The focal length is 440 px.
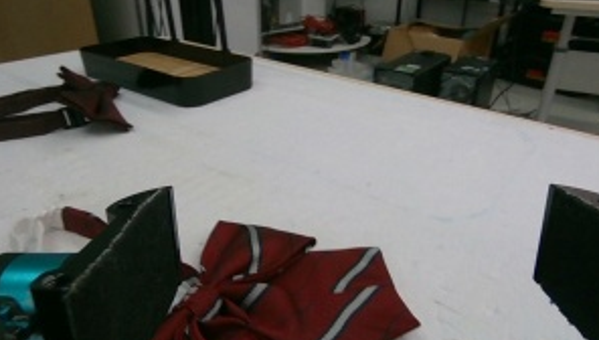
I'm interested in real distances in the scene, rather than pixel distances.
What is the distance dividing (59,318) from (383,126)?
35.2 cm

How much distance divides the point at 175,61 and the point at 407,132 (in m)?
0.314

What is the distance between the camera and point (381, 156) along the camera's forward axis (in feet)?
1.111

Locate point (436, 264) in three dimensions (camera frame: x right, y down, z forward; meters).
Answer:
(0.071, 0.049, 0.226)

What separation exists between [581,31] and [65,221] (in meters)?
2.727

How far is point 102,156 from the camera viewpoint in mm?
338

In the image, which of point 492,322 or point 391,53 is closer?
point 492,322

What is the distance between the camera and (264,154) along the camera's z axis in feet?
1.117

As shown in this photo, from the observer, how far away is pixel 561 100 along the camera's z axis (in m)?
2.426

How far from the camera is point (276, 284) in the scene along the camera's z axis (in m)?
0.204

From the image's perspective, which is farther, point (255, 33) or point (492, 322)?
point (255, 33)

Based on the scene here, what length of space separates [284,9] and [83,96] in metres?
2.973

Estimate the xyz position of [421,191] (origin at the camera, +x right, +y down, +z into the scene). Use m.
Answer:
(0.082, 0.014, 0.291)

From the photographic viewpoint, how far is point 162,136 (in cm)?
37.1

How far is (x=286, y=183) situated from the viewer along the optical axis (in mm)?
302

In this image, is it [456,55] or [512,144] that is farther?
[456,55]

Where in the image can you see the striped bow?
(278, 322)

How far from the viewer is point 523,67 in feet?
8.418
